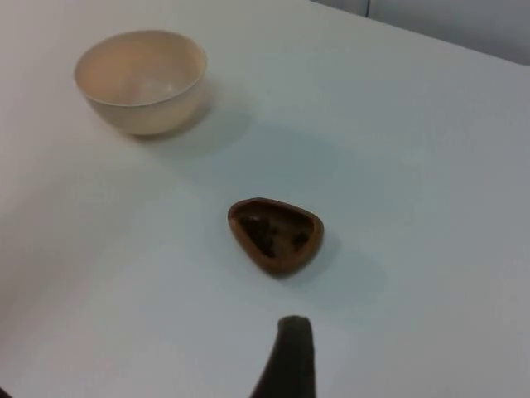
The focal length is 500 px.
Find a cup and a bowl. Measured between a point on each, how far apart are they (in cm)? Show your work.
Cup: at (275, 235), depth ≈ 47.9 cm
Bowl: at (142, 79), depth ≈ 62.6 cm
Offset across the image ≈ 24.6 cm
Depth offset = 62.6 − 47.9 = 14.7 cm
Distance = √(offset across the image² + depth offset²) = √(24.6² + 14.7²) = 28.7 cm
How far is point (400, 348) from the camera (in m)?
0.411
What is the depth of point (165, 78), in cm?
62.8
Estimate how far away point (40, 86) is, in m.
0.647
